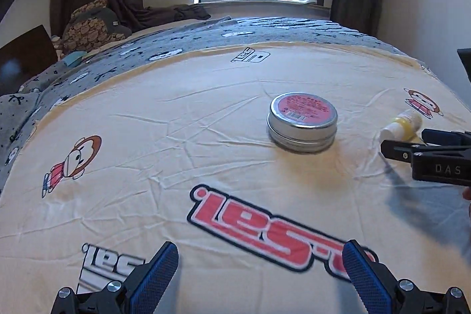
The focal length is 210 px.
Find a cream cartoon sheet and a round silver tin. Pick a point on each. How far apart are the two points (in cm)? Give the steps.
Cream cartoon sheet: pixel (194, 144), depth ≈ 19.1 cm
Round silver tin: pixel (302, 123), depth ≈ 16.8 cm
Gap in the image plane ≈ 10.2 cm
Depth gap = 19.1 - 16.8 = 2.3 cm
Distance = sqrt(gap in the image plane^2 + depth gap^2) = sqrt(10.2^2 + 2.3^2) = 10.5 cm
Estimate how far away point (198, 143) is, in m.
0.19
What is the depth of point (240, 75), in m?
0.29
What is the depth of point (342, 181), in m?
0.17
